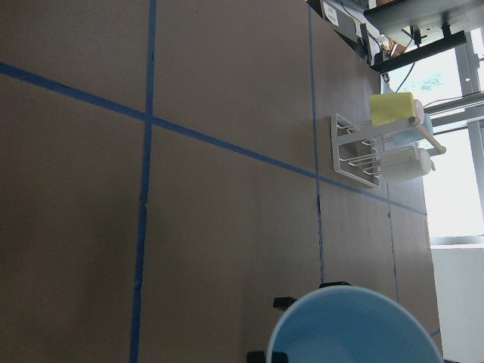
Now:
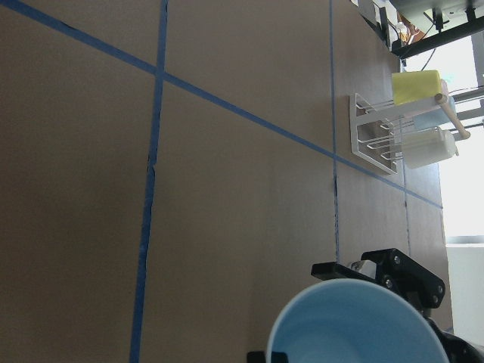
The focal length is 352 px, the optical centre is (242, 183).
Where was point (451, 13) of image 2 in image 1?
[428, 29]
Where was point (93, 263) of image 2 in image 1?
[92, 300]
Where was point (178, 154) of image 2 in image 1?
[168, 192]
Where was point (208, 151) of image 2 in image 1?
[195, 186]
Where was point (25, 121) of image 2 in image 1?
[28, 177]
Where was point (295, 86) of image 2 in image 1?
[277, 114]
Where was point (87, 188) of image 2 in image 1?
[85, 232]
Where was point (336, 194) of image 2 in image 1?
[319, 213]
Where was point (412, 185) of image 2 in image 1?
[395, 196]
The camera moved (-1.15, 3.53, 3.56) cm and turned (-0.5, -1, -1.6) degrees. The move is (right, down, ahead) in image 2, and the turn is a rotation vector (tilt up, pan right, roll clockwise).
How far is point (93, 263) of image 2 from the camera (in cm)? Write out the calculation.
Match in image 1: (92, 300)
Lens distortion: small
With the camera's turn undone = (92, 300) rotated by (0.5, 1, 1.6) degrees = (96, 292)
Disparity in y = 292 − 263 = 29 px
Pixels from centre = 292 − 183 = 109 px
Depth = (focal length × move down − pixels from centre × move ahead) / disparity = (352 × 3.53 − 109 × 3.56) / 29 = (1242.56 − 388.04) / 29 = 854.52 / 29 = 29.5 cm
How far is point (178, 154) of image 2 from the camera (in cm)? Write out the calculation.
Match in image 1: (168, 192)
Lens distortion: small
With the camera's turn undone = (168, 192) rotated by (0.5, 1, 1.6) degrees = (174, 187)
Disparity in y = 187 − 154 = 33 px
Pixels from centre = 187 − 183 = 4 px
Depth = (focal length × move down − pixels from centre × move ahead) / disparity = (352 × 3.53 − 4 × 3.56) / 33 = (1242.56 − 14.24) / 33 = 1228.32 / 33 = 37.2 cm
